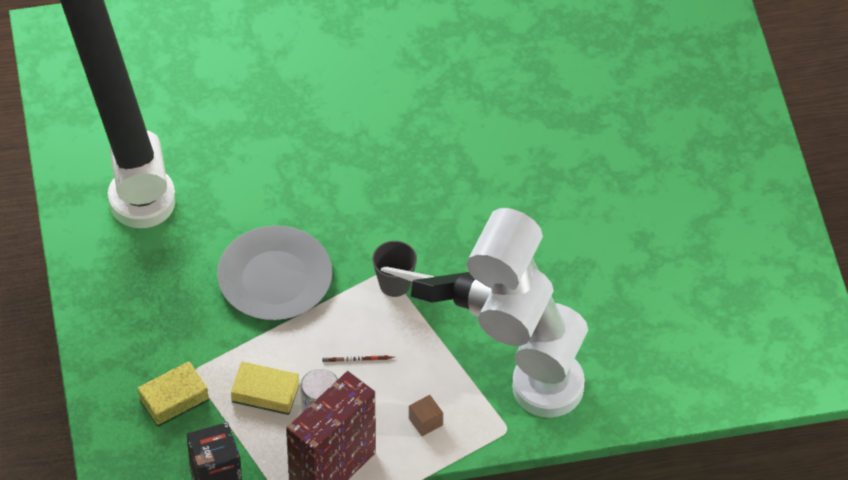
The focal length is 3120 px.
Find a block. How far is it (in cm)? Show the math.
Location: (425, 415)
Opposite edges: (416, 402), (435, 429)
Apparent size = sqrt((435 - 416)^2 + (429 - 402)^2) = 33 px
Real size: about 5.5 cm
Depth = focal length * real size / apparent size = 3120 * 5.5 / 33 = 520.0 cm
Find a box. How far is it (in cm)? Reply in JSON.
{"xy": [333, 432], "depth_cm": 500.8}
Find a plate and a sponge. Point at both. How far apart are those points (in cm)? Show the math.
Plate: pixel (274, 272), depth: about 541.5 cm
Sponge: pixel (173, 394), depth: about 522.6 cm
Offset across the image: about 25.8 cm
Depth offset = 541.5 - 522.6 = 18.9 cm
Total distance = sqrt(offset across the image^2 + depth offset^2) = sqrt(25.8^2 + 18.9^2) = 32.0 cm
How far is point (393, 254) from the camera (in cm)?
538.5
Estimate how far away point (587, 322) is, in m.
5.364
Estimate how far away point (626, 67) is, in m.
5.689
